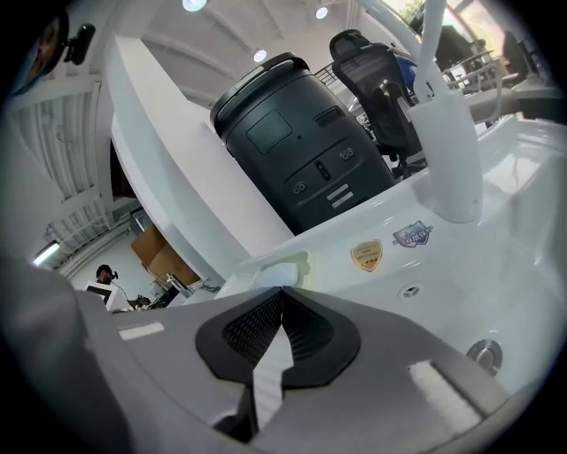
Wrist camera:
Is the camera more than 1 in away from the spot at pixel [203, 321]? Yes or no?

yes

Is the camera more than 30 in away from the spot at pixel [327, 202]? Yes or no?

no

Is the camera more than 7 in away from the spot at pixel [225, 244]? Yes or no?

yes

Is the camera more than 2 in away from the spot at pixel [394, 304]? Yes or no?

yes

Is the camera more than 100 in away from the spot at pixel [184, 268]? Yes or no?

no

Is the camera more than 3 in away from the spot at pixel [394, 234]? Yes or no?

yes

